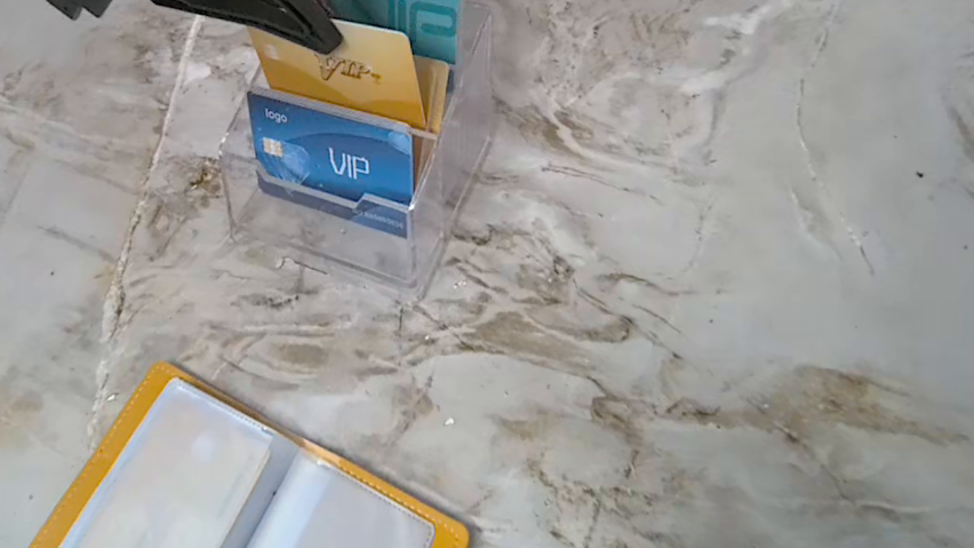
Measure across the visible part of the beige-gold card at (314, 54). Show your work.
True size ≈ 8.5 cm
Edges: (250, 37), (420, 82)
Apparent size = √((420 - 250)² + (82 - 37)²) = 176 px
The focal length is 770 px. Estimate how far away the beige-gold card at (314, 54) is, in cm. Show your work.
Depth = focal length · true size / apparent size = 770 · 8.5 / 176 = 37.2 cm
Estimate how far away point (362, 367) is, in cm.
33.1
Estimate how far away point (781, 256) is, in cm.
32.2
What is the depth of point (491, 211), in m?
0.364
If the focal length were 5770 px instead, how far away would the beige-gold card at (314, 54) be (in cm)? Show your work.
Depth = focal length · true size / apparent size = 5770 · 8.5 / 176 = 278.7 cm
